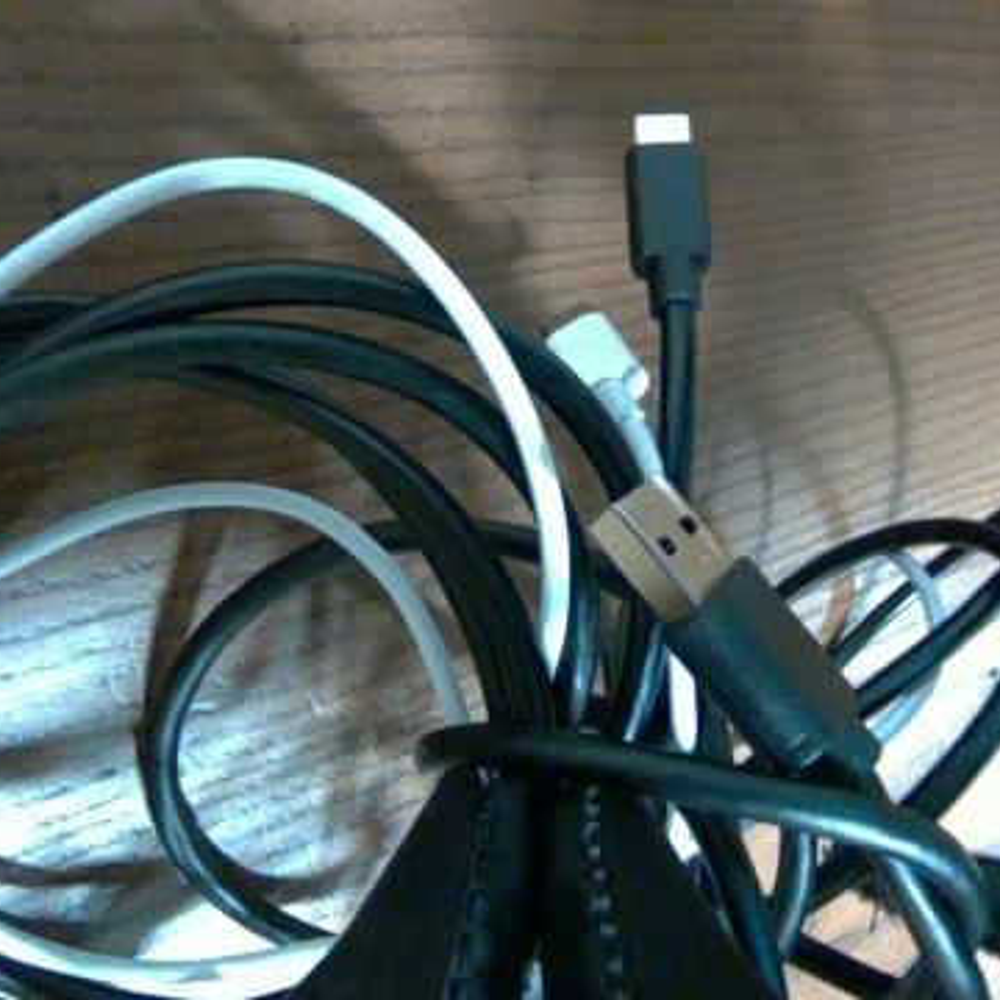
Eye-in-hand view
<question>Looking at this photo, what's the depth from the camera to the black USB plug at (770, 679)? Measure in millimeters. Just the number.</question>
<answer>92</answer>
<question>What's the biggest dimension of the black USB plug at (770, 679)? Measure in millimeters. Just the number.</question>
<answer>36</answer>
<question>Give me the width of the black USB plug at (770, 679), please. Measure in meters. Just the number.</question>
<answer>0.012</answer>
